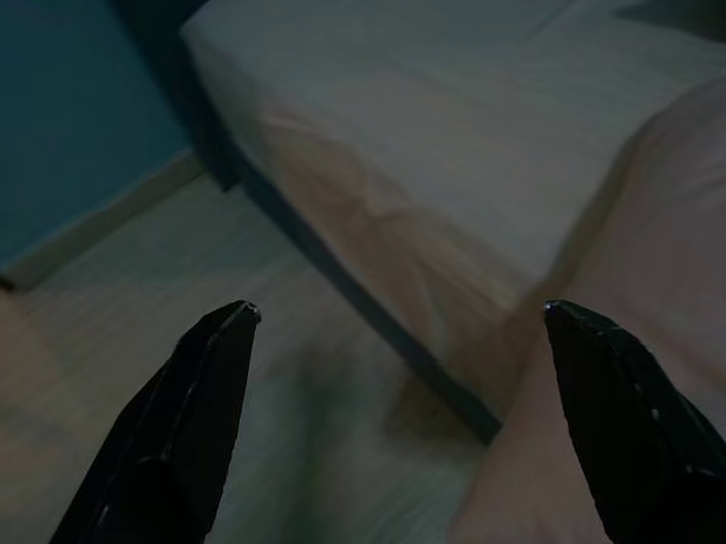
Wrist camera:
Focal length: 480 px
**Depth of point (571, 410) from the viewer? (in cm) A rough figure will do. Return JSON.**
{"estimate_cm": 10}

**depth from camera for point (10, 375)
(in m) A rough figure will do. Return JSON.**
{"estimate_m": 0.89}

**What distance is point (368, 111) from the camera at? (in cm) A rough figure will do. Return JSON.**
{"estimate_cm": 51}

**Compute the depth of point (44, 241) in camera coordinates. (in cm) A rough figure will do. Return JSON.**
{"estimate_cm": 96}

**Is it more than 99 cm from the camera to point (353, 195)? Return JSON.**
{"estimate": false}

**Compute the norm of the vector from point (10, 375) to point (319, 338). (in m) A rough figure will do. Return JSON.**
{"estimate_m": 0.58}

